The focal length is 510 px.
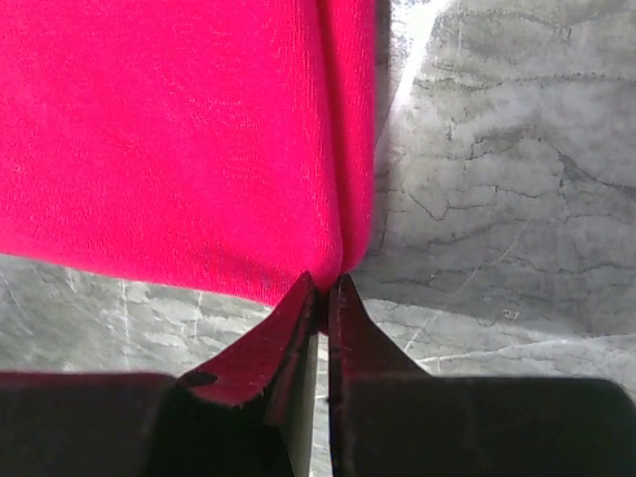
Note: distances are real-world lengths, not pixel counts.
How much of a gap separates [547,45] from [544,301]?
6.5cm

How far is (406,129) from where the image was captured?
0.353ft

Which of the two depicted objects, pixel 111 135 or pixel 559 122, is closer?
pixel 559 122

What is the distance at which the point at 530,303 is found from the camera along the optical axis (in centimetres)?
12.5

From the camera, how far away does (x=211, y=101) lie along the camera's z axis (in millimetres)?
118

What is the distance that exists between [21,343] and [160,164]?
0.258 meters

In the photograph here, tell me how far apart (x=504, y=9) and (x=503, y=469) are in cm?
7.8

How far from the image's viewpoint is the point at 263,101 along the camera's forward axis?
0.364ft

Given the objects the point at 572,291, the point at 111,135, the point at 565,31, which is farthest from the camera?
the point at 111,135

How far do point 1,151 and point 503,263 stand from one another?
0.503 ft

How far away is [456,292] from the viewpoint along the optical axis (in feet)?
0.440

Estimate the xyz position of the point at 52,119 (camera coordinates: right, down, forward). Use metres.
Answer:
(-0.075, -0.034, 0.145)

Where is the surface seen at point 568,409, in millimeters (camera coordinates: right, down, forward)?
(16, 11, 32)

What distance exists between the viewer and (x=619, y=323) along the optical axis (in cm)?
11.8

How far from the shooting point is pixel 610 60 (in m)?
0.081

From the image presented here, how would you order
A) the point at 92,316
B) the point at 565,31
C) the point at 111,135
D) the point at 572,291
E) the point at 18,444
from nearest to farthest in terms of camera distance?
the point at 18,444
the point at 565,31
the point at 572,291
the point at 111,135
the point at 92,316

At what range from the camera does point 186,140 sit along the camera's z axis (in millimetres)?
130

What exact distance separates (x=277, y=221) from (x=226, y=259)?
0.028 meters

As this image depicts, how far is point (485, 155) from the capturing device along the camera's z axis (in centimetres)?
10.4

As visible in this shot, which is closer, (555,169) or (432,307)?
(555,169)

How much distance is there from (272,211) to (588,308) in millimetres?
81

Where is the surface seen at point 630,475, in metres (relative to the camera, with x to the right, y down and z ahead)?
(0.019, 0.014, 0.030)

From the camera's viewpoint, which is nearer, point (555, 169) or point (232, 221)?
point (555, 169)
